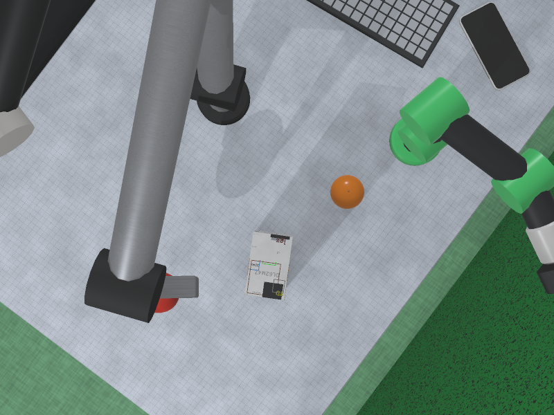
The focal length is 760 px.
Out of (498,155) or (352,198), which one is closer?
(498,155)

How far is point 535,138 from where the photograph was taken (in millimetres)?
2106

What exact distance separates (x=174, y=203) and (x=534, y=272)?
0.764m

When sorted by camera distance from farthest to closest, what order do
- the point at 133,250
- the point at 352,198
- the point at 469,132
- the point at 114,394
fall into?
the point at 114,394
the point at 352,198
the point at 469,132
the point at 133,250

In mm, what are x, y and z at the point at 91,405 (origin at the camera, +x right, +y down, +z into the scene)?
(-511, 547, 2099)

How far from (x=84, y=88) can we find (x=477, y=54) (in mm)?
715

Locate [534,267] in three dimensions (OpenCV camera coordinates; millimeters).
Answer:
(544, 127, 1610)

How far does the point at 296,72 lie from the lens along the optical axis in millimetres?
1385

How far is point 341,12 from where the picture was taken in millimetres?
1369

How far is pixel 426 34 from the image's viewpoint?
1.368 metres

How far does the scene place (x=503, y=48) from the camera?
4.513ft

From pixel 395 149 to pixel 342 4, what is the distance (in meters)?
0.279

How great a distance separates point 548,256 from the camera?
1.166m

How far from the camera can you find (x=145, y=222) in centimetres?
86.2

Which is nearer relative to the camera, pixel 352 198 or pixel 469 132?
pixel 469 132

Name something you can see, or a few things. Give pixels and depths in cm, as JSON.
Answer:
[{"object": "box", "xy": [269, 265], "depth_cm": 121.5}, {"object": "phone", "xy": [494, 45], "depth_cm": 137.6}]

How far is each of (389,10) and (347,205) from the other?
0.362 metres

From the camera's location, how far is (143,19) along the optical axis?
4.552ft
